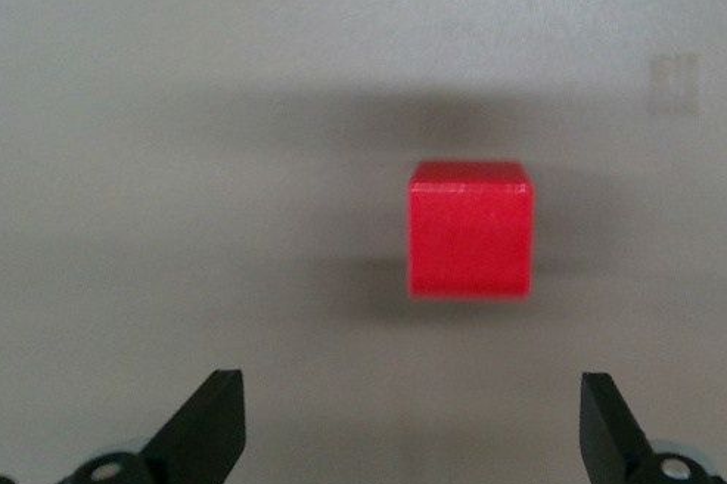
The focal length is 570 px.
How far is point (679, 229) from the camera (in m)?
0.268
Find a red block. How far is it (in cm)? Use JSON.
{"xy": [469, 207], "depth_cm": 21.7}
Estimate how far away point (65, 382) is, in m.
0.290
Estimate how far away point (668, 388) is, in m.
0.286
